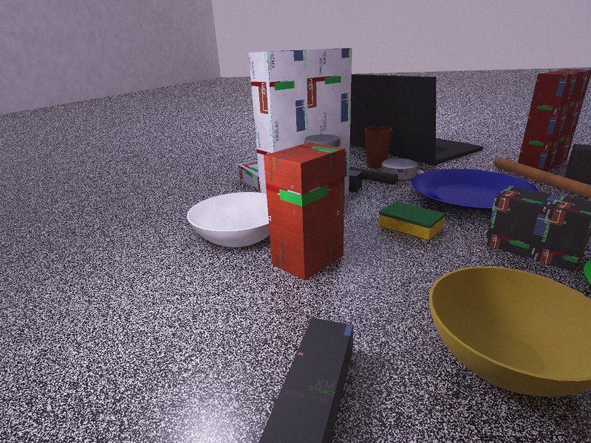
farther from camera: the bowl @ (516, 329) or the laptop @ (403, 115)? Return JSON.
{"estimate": "laptop"}
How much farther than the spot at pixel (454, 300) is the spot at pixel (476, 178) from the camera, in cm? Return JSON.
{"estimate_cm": 42.4}
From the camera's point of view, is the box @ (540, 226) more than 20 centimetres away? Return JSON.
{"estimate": true}
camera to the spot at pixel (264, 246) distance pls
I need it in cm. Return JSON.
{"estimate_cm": 61.1}
